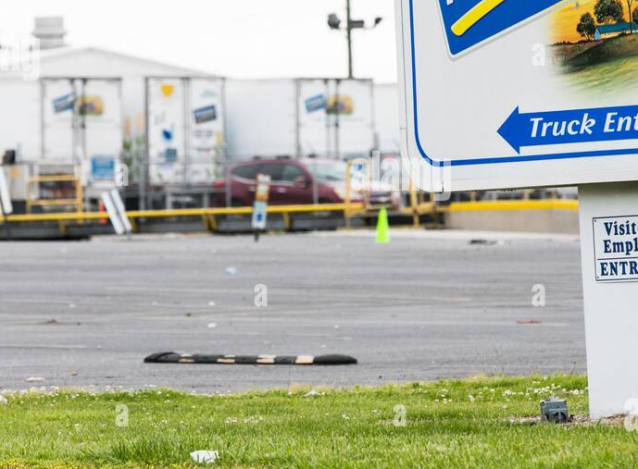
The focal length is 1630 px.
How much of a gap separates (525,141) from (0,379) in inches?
250

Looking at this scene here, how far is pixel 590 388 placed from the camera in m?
9.22

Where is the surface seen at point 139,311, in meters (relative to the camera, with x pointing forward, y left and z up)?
(20.92, 2.29, -0.98)

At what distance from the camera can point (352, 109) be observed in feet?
186

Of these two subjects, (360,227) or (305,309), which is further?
(360,227)

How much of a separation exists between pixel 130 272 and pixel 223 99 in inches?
1120

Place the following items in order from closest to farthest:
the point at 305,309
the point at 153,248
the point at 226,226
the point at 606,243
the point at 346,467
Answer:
the point at 346,467
the point at 606,243
the point at 305,309
the point at 153,248
the point at 226,226

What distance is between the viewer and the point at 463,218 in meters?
44.1

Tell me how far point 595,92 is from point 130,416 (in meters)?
3.74

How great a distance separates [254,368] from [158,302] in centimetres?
795

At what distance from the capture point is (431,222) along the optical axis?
4443cm

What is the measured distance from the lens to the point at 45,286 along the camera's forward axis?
2464cm

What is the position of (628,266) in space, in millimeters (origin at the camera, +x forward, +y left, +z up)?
(9113, -1747, -184)

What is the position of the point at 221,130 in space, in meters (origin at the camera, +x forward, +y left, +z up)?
(55.24, 3.29, 3.51)

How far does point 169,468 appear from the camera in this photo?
7.96 metres

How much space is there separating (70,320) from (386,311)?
3.85 m

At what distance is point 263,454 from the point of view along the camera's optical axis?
813cm

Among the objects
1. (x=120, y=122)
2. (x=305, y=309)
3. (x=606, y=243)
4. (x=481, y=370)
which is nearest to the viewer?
(x=606, y=243)

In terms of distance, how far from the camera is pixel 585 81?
29.7ft

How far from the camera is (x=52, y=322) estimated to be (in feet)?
64.2

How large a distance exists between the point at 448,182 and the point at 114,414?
2727mm

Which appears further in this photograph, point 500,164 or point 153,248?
point 153,248

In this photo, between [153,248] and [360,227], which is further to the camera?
[360,227]
